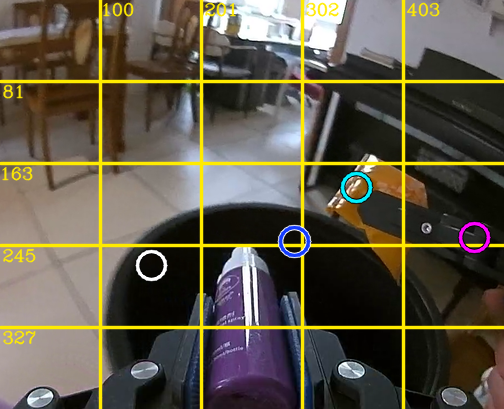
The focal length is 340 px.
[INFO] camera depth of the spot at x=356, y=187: 0.19m
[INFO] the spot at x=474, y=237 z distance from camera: 0.11m
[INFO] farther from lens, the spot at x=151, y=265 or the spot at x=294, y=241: The spot at x=294, y=241
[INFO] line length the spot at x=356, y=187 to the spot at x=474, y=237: 0.08m
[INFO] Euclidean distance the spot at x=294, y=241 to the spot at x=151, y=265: 0.15m
